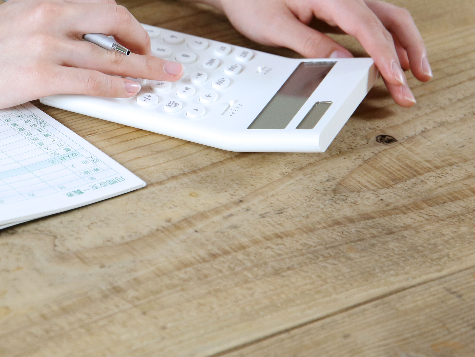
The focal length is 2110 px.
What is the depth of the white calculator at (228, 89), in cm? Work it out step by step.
Opposite edges: (42, 98), (332, 140)
Physical size ~ 18.0 cm
Size in the image = sqrt((332 - 42)**2 + (140 - 98)**2) = 293 px
Depth = focal length * physical size / size in the image = 2110 * 18.0 / 293 = 129.6 cm
